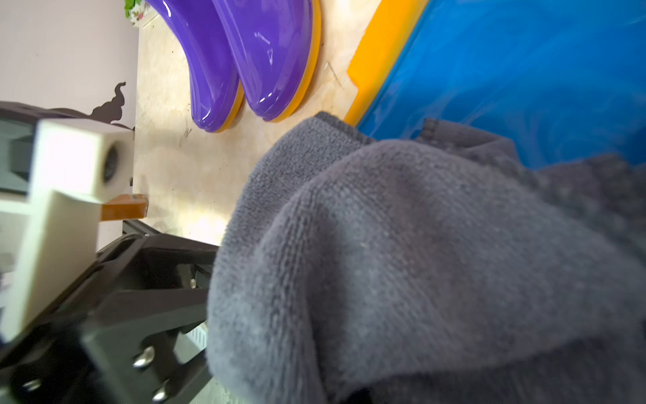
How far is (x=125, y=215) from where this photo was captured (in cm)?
47.8

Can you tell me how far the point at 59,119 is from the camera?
0.085 m

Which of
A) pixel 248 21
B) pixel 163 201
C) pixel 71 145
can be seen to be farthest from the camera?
pixel 163 201

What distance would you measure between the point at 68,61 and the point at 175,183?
406mm

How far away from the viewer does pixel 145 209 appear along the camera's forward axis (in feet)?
1.682

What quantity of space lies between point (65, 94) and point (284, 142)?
2.420 ft

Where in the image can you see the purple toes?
(268, 52)

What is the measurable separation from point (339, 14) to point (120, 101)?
66.3cm

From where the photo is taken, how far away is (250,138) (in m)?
0.291

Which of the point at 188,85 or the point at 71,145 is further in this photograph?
the point at 188,85

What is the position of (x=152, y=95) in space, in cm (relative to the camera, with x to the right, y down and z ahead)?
(-36.8, -21.1, 51.0)

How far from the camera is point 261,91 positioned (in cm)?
21.4

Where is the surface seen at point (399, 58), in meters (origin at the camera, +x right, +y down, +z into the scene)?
(0.044, -0.067, 0.118)

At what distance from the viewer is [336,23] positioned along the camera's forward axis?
213 millimetres

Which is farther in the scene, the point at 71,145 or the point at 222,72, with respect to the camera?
the point at 222,72

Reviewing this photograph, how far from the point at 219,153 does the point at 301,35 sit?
20.0 centimetres

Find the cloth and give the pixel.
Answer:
(420,262)

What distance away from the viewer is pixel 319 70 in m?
0.225

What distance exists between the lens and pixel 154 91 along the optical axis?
1.661 feet
